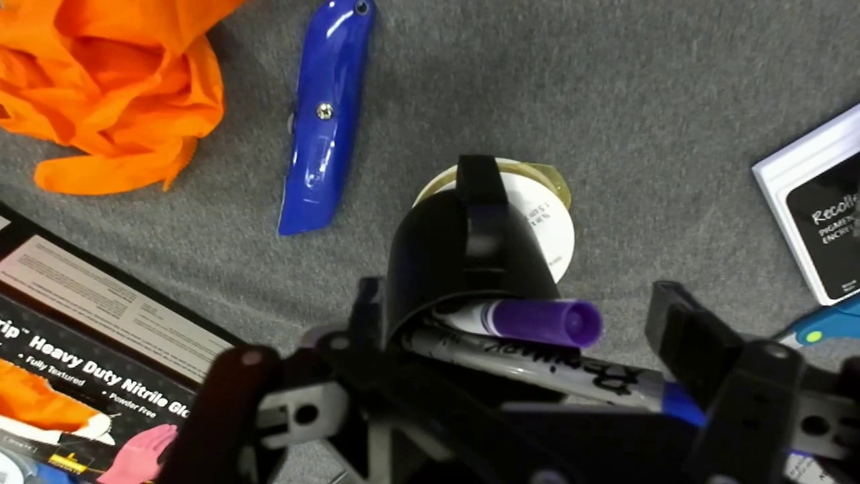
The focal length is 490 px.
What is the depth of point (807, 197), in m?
0.29
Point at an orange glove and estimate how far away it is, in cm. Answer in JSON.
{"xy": [111, 86], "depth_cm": 21.9}
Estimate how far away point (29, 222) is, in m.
0.30
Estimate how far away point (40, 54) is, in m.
0.20
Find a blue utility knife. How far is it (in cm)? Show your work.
Location: (341, 22)
Opposite edges: (294, 112), (357, 122)
Apparent size = √((357 - 294)² + (122 - 112)²) = 64 px
Physical size ≈ 3.3 cm
Distance from the camera = focal length · physical size / apparent size = 490 · 3.3 / 64 = 25.3 cm
